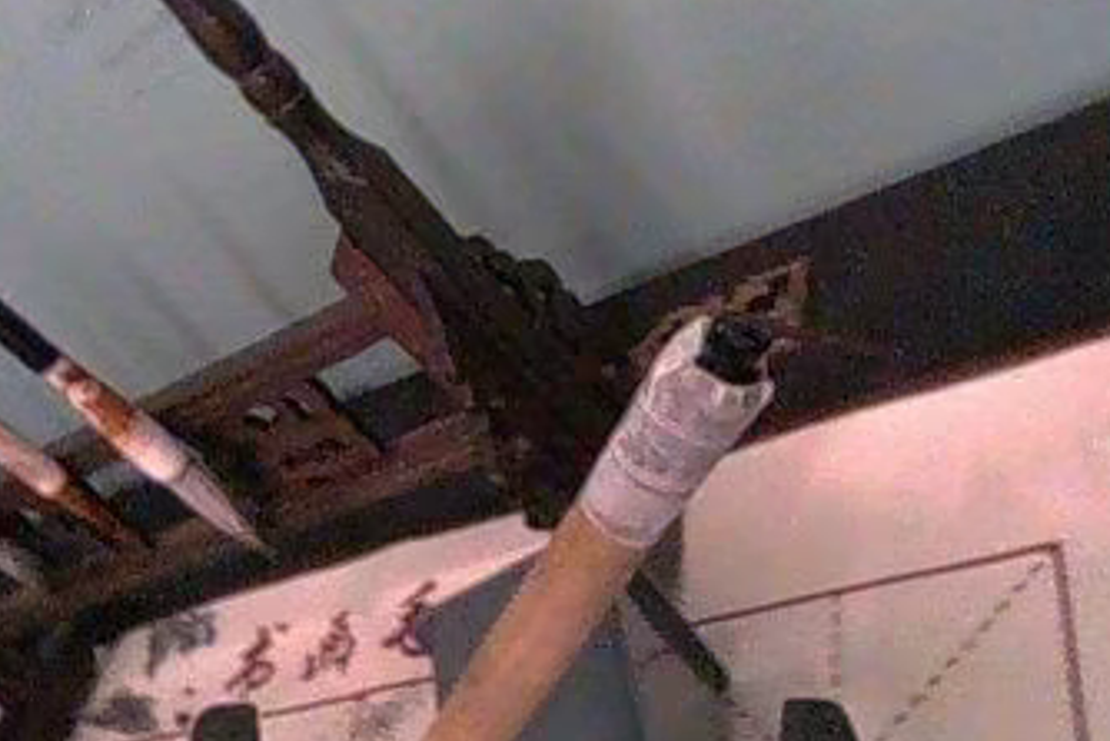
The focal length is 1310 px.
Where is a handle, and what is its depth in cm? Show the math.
Pixel: (569, 593)
Opposite edges: (476, 654), (545, 700)
Span in pixels = sqrt((545 - 476)^2 + (700 - 654)^2) = 83 px
True span ≈ 1.3 cm
Distance = focal length * true span / span in pixels = 1310 * 1.3 / 83 = 20.5 cm
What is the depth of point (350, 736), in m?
0.380
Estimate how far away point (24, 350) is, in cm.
32.7
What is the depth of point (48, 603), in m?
0.423
